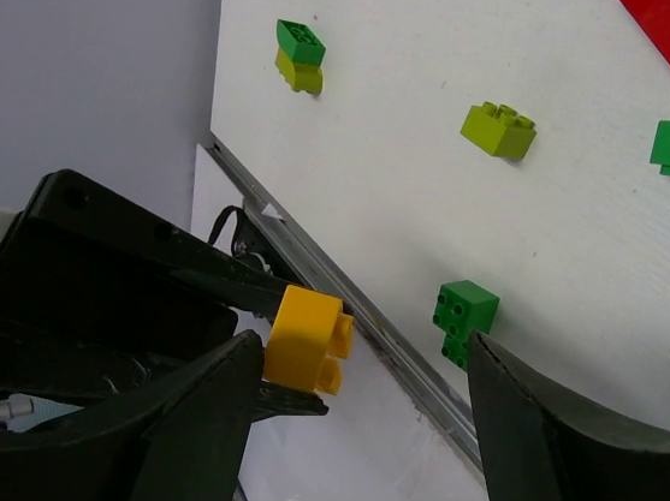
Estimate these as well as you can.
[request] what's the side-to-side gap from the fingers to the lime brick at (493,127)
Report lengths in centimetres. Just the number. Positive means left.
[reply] -7.0
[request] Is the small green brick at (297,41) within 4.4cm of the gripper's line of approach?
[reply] No
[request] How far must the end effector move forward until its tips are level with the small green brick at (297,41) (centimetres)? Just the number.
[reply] 37.8
